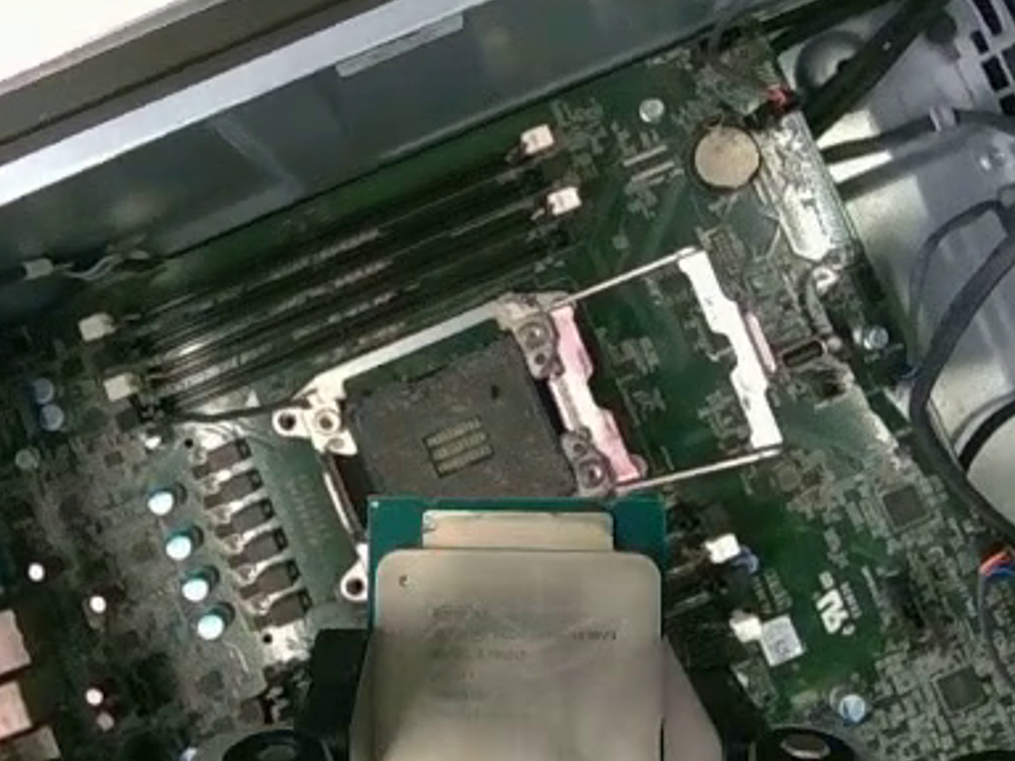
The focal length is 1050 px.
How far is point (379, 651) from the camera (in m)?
0.155
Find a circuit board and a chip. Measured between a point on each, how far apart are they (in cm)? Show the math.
Circuit board: pixel (165, 543), depth: about 32.4 cm
Chip: pixel (453, 432), depth: about 32.9 cm
Gap in the image plane: about 9.5 cm
Depth gap = 32.9 - 32.4 = 0.5 cm
Total distance = sqrt(gap in the image plane^2 + depth gap^2) = sqrt(9.5^2 + 0.5^2) = 9.5 cm
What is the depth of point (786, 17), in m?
0.352
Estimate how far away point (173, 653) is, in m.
0.328
